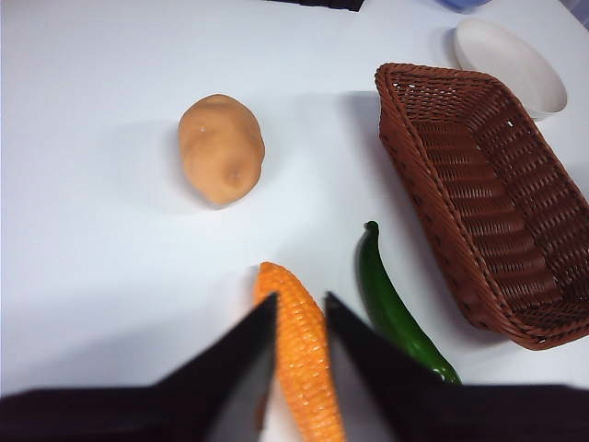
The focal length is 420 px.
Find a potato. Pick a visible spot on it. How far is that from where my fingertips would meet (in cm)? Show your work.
Where the fingertips would meet: at (301, 306), depth: about 13.3 cm
Potato: at (221, 148), depth: about 29.9 cm
Ahead = object depth - fingertip depth = 29.9 - 13.3 = 16.6 cm
Right of the fingertips: about -5.7 cm
Down from the fingertips: about -7.9 cm
Distance = sqrt(ahead^2 + right^2 + down^2) = sqrt(16.6^2 + (-5.7)^2 + (-7.9)^2) = 19.2 cm
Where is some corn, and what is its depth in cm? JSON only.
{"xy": [300, 359], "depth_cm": 24.6}
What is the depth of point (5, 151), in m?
0.31
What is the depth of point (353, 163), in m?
0.43
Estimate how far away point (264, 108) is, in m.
0.43
